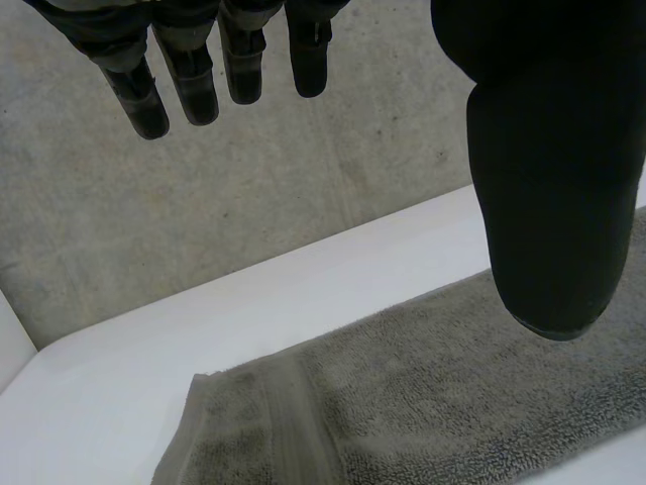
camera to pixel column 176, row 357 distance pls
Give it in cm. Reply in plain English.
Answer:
The depth of pixel column 176, row 357 is 46.9 centimeters.
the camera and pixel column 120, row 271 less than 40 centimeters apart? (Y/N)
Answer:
N
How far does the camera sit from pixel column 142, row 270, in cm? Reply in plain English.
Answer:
Pixel column 142, row 270 appears at a camera distance of 66.3 centimeters.
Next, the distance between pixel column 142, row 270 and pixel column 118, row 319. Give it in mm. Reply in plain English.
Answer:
The straight-line distance between pixel column 142, row 270 and pixel column 118, row 319 is 88 millimeters.
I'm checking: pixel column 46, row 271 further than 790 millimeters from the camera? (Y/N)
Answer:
N
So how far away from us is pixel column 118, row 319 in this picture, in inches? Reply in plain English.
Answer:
In camera coordinates, pixel column 118, row 319 has a depth of 25.5 inches.
